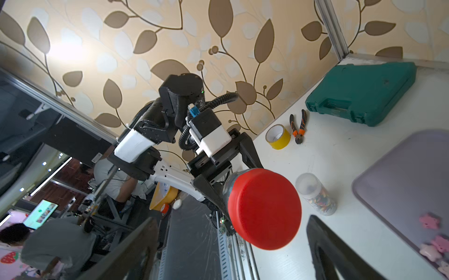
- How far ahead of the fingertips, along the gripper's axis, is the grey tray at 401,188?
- 19.7 cm
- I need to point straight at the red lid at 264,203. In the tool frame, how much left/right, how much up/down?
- right by 3.0 cm, then down by 2.0 cm
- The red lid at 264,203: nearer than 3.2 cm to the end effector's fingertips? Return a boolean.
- false
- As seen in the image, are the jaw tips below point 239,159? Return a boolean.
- true
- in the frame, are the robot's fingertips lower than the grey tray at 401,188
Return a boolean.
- true
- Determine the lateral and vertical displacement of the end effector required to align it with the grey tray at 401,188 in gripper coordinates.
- right by 37.1 cm, then down by 15.6 cm
